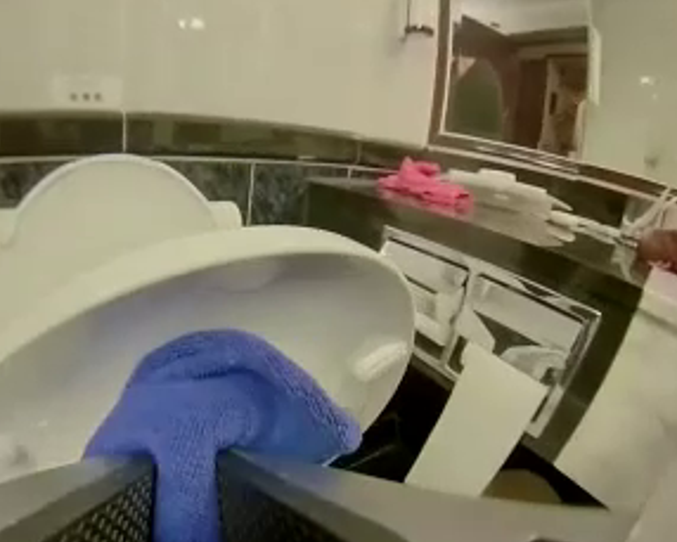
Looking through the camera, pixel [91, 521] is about 52 mm away.
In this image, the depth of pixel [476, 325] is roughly 480 mm.
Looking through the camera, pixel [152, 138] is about 460 mm away.
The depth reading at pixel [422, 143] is 885 mm.
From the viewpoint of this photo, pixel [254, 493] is 79 mm away.
